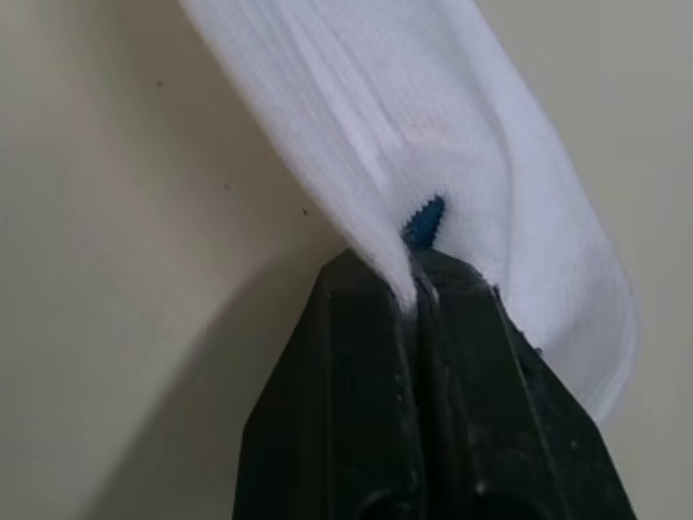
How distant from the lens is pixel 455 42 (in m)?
0.114

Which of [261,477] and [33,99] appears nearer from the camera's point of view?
[261,477]

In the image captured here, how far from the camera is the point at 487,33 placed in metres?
0.123

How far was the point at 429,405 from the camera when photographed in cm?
6.9

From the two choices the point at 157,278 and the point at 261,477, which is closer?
the point at 261,477

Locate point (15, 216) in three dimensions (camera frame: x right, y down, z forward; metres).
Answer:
(-0.040, -0.005, 0.085)

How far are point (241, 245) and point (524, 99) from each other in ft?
0.186

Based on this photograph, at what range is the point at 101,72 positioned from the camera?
9.1cm

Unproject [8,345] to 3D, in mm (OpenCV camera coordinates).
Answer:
(-39, 10, 82)

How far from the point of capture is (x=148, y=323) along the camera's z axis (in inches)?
3.57

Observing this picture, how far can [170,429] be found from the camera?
89mm

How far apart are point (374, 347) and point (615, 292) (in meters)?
0.067

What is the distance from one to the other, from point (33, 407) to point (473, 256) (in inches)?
2.33

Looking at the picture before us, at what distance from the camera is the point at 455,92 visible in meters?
0.108

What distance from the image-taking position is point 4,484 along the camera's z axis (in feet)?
0.262

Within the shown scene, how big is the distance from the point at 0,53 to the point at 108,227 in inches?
1.03

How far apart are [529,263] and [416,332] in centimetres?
4.1

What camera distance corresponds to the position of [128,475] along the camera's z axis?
3.40 inches

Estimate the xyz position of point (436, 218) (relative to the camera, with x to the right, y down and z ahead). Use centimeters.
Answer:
(1.2, -0.6, 9.9)

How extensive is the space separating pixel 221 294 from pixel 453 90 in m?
0.046
